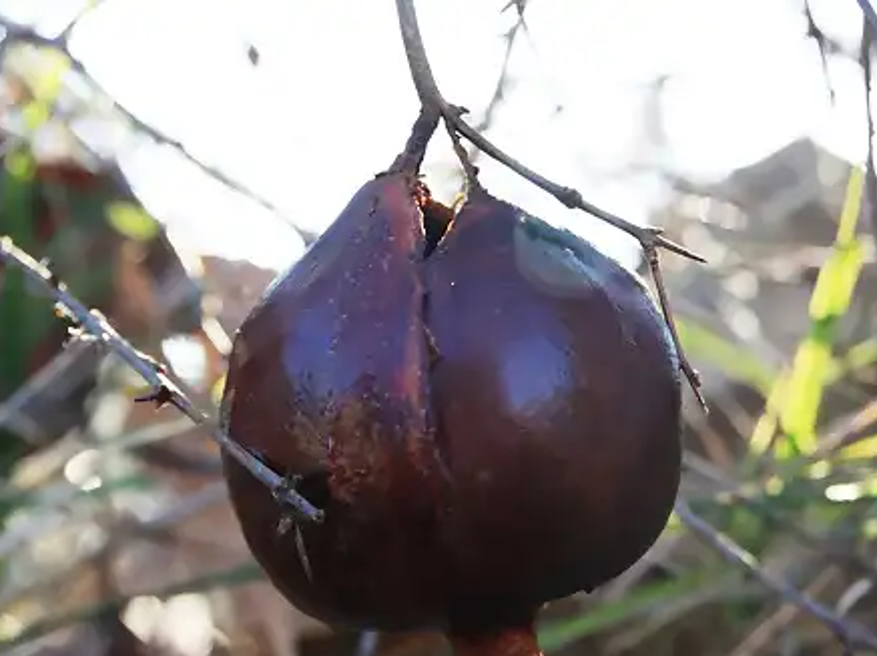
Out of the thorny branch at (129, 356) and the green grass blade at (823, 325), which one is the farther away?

green grass blade

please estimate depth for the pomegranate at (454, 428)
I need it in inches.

13.6

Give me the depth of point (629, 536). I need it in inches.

13.9

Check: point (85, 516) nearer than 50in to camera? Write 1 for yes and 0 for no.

1

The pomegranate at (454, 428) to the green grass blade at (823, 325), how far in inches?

9.1

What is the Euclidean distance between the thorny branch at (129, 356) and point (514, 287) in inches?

2.9

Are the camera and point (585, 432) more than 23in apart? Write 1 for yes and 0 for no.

0

